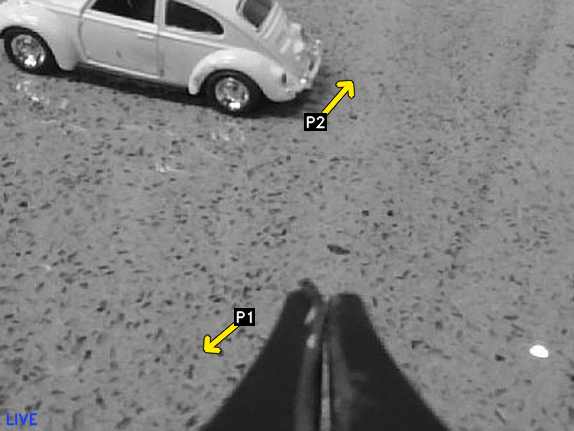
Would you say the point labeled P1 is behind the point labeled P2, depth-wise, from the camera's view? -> no
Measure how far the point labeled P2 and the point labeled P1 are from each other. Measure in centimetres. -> 13.1
